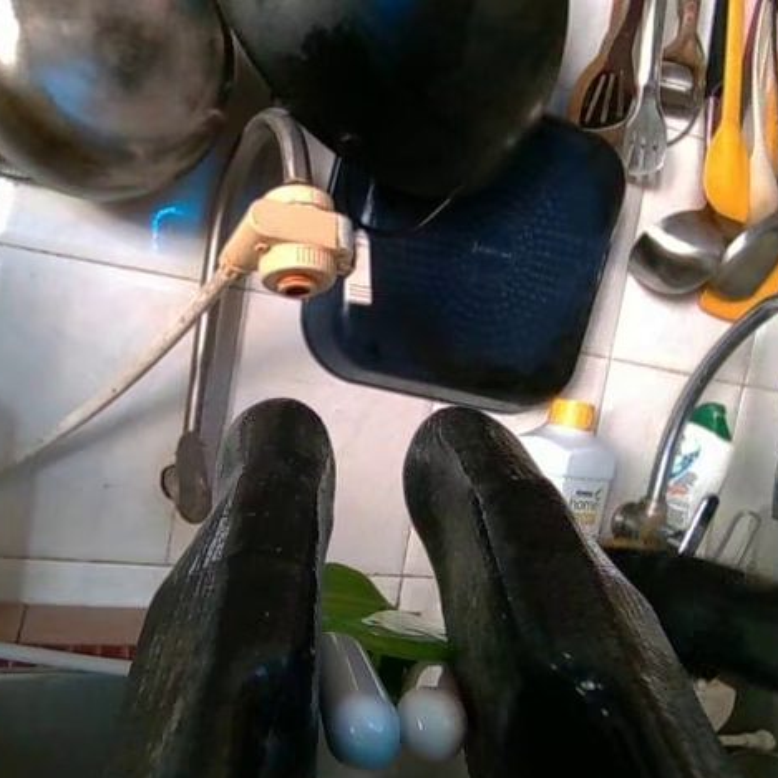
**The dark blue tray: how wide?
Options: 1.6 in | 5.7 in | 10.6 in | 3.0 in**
10.6 in

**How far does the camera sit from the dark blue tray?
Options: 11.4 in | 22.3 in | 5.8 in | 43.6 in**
22.3 in

